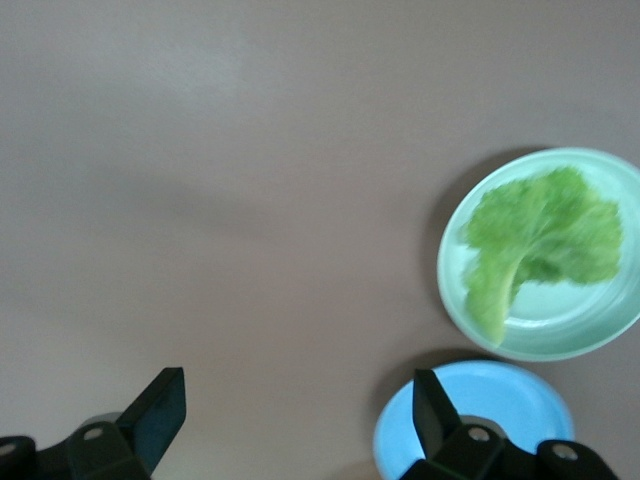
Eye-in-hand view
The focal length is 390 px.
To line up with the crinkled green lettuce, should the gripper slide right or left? right
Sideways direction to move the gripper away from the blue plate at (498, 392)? left
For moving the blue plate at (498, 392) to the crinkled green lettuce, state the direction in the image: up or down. up
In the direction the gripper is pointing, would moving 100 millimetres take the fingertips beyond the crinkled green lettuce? no
